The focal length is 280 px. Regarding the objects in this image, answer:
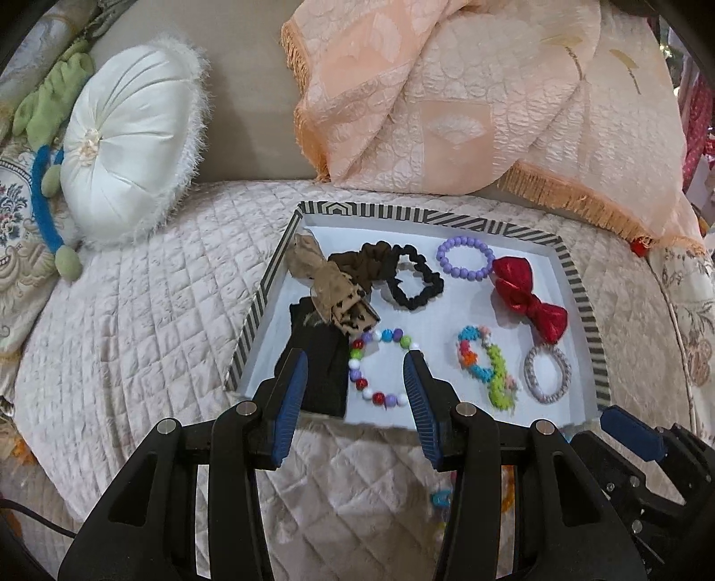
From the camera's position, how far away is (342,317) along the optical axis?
202mm

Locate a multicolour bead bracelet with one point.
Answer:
(380, 373)

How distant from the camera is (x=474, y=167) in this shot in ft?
1.042

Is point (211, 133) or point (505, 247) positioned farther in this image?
point (211, 133)

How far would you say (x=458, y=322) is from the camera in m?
0.244

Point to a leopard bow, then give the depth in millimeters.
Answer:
(340, 300), 201 millimeters

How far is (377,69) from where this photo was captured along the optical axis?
0.831 feet

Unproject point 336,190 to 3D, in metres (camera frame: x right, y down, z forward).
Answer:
(-0.025, -0.151, 0.388)

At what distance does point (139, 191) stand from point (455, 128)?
44.3 cm

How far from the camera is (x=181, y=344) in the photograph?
0.792 feet

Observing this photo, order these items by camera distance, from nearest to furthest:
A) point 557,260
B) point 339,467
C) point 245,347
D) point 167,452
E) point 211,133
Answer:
point 167,452 → point 339,467 → point 245,347 → point 557,260 → point 211,133

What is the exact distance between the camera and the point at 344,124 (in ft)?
1.041

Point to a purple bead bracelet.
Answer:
(467, 258)

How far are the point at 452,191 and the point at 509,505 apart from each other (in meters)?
0.378

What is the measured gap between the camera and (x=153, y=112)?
24.5 cm

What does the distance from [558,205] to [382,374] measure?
14.70 inches

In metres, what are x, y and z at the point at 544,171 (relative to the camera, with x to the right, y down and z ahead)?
(0.267, -0.170, 0.291)

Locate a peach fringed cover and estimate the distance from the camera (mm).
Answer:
(469, 98), 264 mm

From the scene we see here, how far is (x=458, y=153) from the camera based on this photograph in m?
0.312

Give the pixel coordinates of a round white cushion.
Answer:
[125,157]

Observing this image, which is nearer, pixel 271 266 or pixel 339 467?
pixel 339 467

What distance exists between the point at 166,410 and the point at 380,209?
30.6 centimetres

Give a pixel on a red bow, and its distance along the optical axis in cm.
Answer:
[527, 295], 22.7 cm
